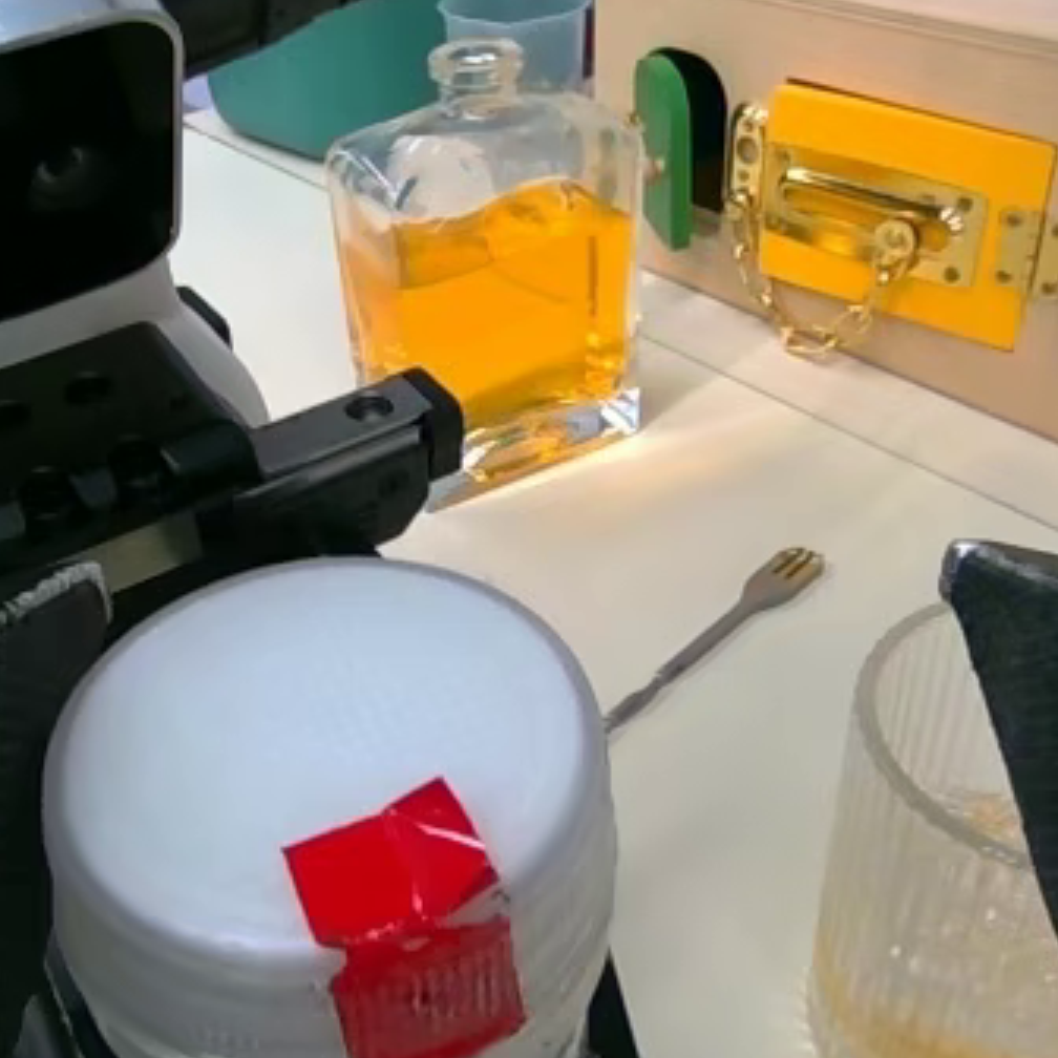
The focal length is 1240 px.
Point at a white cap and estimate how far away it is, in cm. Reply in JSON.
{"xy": [300, 694], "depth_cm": 9.1}
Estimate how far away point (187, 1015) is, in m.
0.078
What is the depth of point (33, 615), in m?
0.087
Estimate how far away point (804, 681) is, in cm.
34.0
